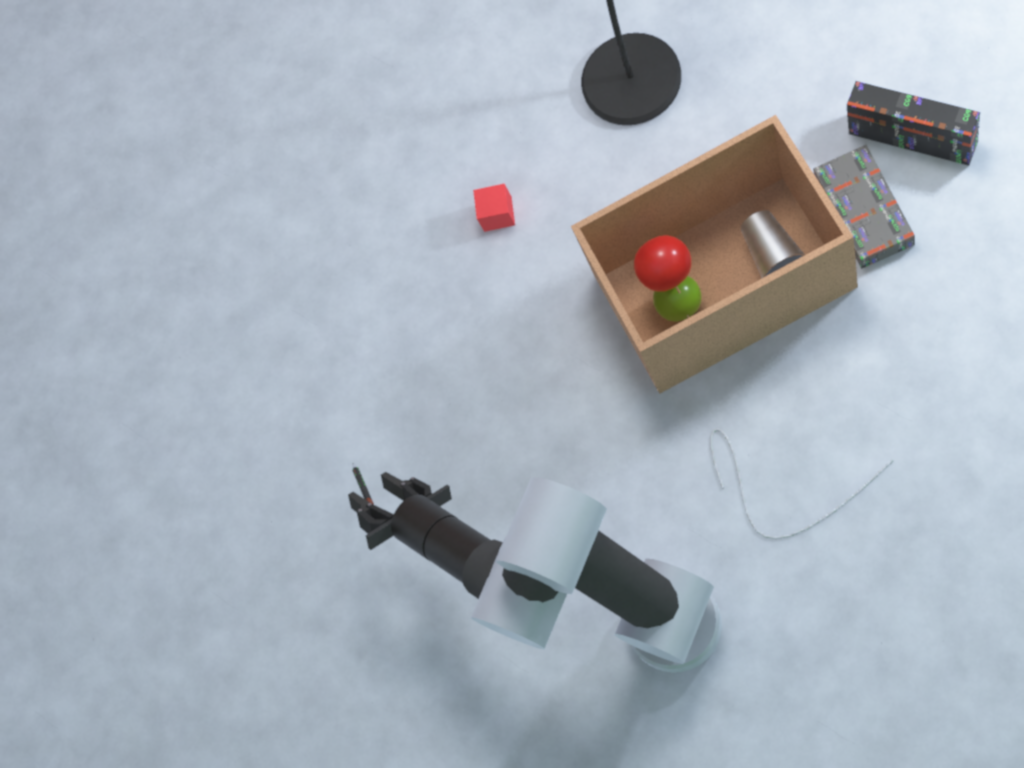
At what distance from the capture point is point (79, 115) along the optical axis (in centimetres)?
261.4

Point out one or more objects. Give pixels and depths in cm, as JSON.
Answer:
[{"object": "box", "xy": [865, 205], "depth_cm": 223.9}]

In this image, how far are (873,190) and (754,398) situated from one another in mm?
322

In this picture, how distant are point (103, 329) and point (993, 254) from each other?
1270mm

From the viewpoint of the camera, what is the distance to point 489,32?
8.184ft

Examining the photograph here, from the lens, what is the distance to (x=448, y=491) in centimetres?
209.2

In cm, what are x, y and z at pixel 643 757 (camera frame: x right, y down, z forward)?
(16.5, 46.9, 210.7)

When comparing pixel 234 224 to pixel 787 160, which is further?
pixel 234 224

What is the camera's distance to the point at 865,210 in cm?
223.7

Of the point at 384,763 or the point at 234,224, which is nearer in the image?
the point at 384,763

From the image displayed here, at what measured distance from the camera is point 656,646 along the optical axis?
200.7cm

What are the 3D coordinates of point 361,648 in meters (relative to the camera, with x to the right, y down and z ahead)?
(-0.200, 0.352, 2.235)

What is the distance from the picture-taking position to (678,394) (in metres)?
2.249

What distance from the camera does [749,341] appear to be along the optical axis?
7.331 feet

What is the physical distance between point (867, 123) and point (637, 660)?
30.73 inches

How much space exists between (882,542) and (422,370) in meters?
0.670

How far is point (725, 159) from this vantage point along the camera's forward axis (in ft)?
7.172
